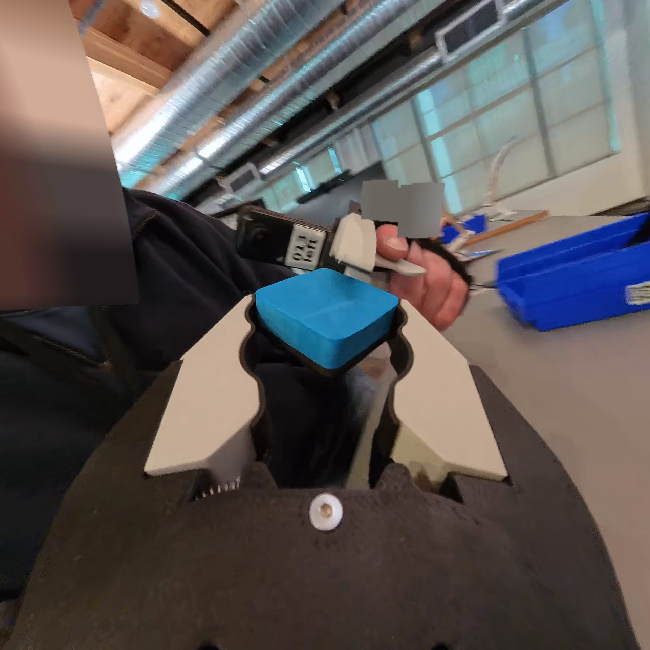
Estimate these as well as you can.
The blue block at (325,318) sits 0.11 metres from the camera.
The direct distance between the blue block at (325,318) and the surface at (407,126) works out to 5.71 metres.
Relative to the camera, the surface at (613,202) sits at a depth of 3.93 metres.
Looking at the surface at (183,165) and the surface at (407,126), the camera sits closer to the surface at (183,165).
